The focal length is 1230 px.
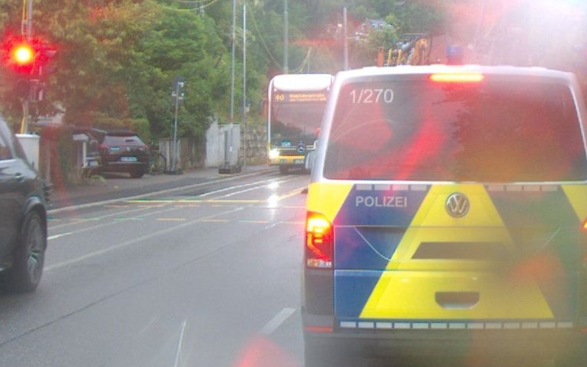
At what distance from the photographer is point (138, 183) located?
34101mm

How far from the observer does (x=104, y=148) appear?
3688 centimetres

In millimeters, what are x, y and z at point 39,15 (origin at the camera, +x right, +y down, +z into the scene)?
(-5679, -3622, 28443)

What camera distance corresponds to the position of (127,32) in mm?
30794

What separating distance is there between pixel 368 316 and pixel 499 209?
94 cm

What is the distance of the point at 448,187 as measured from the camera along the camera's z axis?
6927mm

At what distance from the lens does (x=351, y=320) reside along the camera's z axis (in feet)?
23.0

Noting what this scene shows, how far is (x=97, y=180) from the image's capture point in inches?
1307

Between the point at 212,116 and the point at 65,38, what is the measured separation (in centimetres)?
1839

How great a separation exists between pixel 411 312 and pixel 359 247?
458 millimetres

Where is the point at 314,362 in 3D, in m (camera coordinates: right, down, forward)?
(0.12, 0.97, 7.08)

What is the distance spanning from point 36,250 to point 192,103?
31893mm

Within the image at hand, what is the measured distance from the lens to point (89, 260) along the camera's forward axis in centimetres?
1522

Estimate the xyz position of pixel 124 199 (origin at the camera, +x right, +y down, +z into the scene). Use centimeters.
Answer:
(-369, 33, 2774)

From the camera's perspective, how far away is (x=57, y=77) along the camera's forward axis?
28815mm

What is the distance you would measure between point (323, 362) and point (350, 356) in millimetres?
162

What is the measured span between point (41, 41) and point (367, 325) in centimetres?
2296

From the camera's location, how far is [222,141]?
49.3 metres
